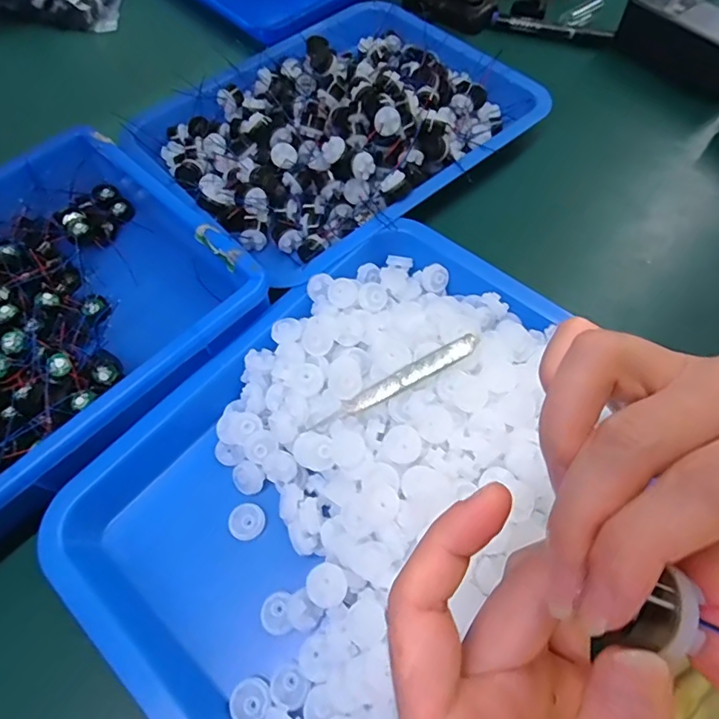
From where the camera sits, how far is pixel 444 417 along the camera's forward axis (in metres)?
0.299

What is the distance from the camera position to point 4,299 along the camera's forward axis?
0.368m

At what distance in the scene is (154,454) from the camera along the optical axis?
0.341 metres

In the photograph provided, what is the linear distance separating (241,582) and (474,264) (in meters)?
0.261

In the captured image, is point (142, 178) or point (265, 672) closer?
point (265, 672)

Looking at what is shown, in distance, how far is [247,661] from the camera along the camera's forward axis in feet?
0.938

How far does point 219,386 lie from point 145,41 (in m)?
0.481

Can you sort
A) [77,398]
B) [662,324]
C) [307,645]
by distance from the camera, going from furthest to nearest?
[662,324], [77,398], [307,645]

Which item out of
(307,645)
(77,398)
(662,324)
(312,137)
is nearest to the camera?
(307,645)

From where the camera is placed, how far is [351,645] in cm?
25.9

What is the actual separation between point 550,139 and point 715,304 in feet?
0.679

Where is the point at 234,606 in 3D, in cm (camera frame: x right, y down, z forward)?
(-7.4, 14.6, 30.8)

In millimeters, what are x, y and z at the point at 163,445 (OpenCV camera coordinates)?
(-131, 57, 345)

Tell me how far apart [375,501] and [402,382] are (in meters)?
0.071

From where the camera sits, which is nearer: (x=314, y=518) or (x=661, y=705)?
(x=661, y=705)

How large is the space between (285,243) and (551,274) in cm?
21.6

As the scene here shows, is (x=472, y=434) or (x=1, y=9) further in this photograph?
(x=1, y=9)

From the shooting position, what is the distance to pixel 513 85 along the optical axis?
18.17 inches

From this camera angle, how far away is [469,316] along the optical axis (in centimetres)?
34.1

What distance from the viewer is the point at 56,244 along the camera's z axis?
40.6 centimetres

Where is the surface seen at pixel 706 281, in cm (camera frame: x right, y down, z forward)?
(26.5, -5.9, 38.3)

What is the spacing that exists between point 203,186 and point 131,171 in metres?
0.053

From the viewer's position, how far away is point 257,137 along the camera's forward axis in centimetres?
44.0
